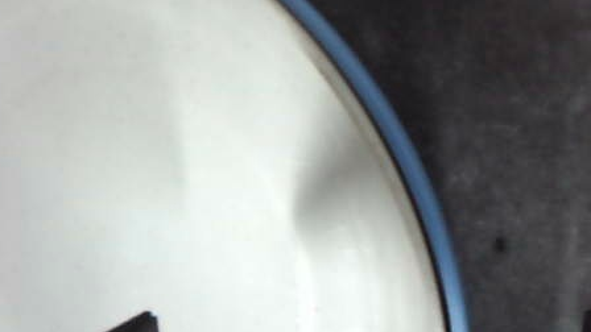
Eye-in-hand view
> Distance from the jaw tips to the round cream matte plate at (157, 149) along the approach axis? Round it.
5 centimeters
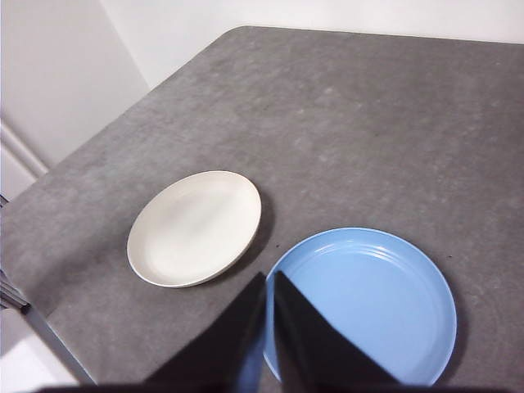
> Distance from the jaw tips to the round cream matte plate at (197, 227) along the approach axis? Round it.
39 centimeters
